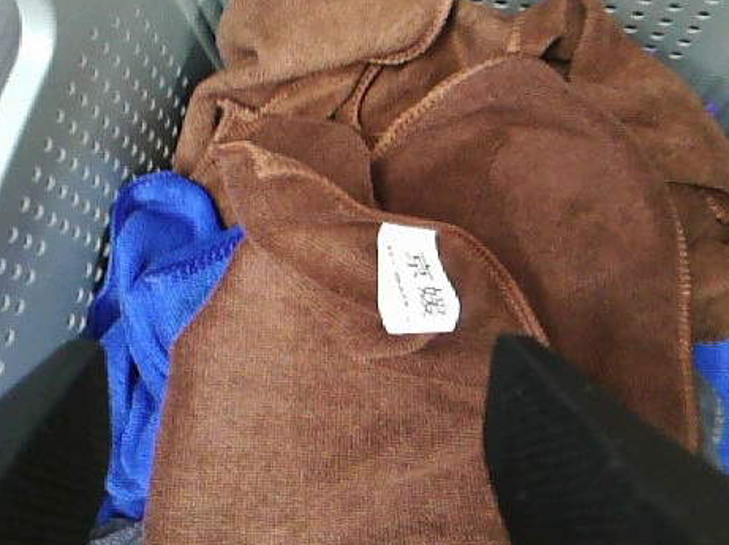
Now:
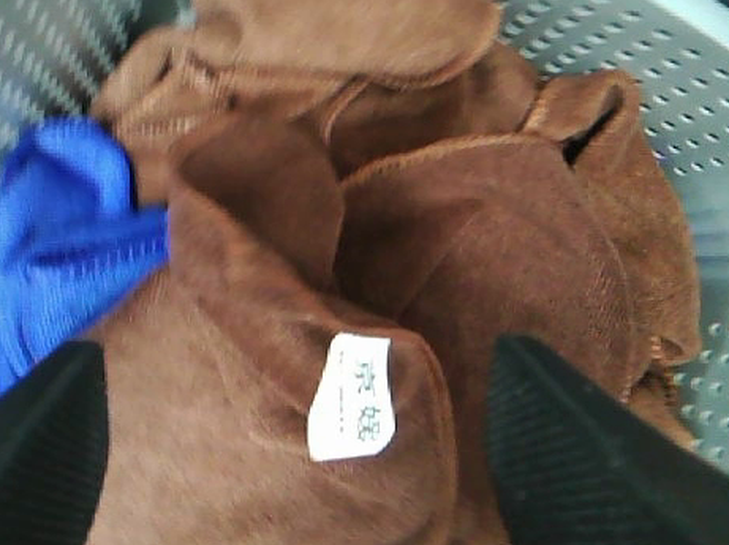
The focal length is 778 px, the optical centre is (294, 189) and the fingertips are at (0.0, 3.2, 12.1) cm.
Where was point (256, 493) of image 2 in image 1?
[379, 414]
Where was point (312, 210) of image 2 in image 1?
[343, 160]
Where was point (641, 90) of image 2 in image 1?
out of view
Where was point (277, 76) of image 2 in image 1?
[302, 91]
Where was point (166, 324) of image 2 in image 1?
[258, 285]
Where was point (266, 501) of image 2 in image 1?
[390, 419]
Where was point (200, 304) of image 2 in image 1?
[274, 253]
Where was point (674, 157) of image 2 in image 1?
[661, 43]
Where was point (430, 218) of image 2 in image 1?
[461, 157]
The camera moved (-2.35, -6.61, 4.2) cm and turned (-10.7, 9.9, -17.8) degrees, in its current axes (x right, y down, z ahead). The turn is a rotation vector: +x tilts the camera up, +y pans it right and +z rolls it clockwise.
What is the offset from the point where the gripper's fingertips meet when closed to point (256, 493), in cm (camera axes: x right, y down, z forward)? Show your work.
Same point in image 1: (379, 414)
Lens distortion: small
With the camera's turn undone = (379, 414) rotated by (10.7, -9.9, 17.8) degrees = (197, 259)
Disparity in y = 259 − 493 = -234 px
Pixels from centre = 259 − 189 = 70 px
Depth = (focal length × move down − pixels from centre × move ahead) ÷ disparity = (778 × (-6.61) − 70 × 4.2) ÷ (-234) = (-5142.58 − 294) ÷ (-234) = -5436.58 ÷ (-234) = 23.2 cm
Right of the camera = (x − centre x) × depth ÷ focal length = (256 − 294) × 23.2 ÷ 778 = -1.1 cm
Down from the camera = (y − centre y) × depth ÷ focal length = (493 − 189) × 23.2 ÷ 778 = 9.1 cm
From the fingertips = (right, down, depth) − fingertips = (-1.1, 9.1, 23.2) − (0.0, 3.2, 12.1) = (-1.1, 5.9, 11.1) cm
Between the fingers? no
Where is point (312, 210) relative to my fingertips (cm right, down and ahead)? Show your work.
Same point in image 1: (343, 160)
Lens distortion: small
With the camera's turn undone = (343, 160) rotated by (10.7, -9.9, 17.8) degrees = (239, 9)
Disparity in y = 9 − 210 = -201 px
Pixels from centre = 9 − 189 = -180 px
Depth = (focal length × move down − pixels from centre × move ahead) ÷ disparity = (778 × (-6.61) − (-180) × 4.2) ÷ (-201) = (-5142.58 − (-756)) ÷ (-201) = -4386.58 ÷ (-201) = 21.8 cm
Right of the camera = (x − centre x) × depth ÷ focal length = (312 − 294) × 21.8 ÷ 778 = 0.5 cm
Down from the camera = (y − centre y) × depth ÷ focal length = (210 − 189) × 21.8 ÷ 778 = 0.6 cm
From the fingertips = (right, down, depth) − fingertips = (0.5, 0.6, 21.8) − (0.0, 3.2, 12.1) = (0.5, -2.6, 9.7) cm
Between the fingers? no
